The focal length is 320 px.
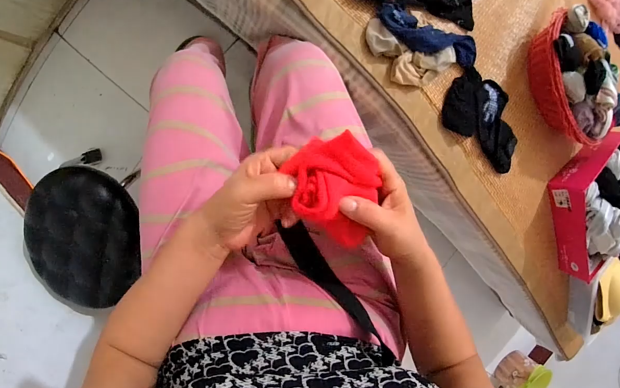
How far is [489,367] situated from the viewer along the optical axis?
122.0 cm

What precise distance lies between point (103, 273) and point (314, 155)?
1.784 feet

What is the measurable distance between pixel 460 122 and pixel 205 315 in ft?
1.519

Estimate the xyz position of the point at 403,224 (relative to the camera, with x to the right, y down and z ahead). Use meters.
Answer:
(0.093, 0.030, 0.307)

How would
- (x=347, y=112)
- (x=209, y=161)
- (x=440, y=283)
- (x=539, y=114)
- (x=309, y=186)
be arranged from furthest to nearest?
(x=539, y=114) → (x=347, y=112) → (x=209, y=161) → (x=440, y=283) → (x=309, y=186)

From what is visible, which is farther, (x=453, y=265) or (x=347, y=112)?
(x=453, y=265)

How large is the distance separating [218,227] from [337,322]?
0.157m

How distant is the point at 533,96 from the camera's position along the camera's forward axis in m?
0.515

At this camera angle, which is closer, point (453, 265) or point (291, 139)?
point (291, 139)

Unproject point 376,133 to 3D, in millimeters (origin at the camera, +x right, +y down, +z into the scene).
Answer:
(114, -103, 538)

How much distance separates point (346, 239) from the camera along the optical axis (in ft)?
1.014

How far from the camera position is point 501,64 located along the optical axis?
483mm

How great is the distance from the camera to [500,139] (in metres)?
0.480

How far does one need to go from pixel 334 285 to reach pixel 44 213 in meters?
0.608

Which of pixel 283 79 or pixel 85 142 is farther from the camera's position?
pixel 85 142

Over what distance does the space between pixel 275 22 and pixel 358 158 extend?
1.001ft

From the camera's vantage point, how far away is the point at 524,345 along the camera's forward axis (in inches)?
49.20

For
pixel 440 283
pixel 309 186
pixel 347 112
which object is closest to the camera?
pixel 309 186

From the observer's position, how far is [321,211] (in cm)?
27.9

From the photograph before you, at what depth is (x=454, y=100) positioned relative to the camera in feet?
1.536

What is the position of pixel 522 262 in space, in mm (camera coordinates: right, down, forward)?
(448, 142, 556)

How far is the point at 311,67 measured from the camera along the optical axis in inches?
15.92

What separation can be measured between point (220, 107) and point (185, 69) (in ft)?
0.237
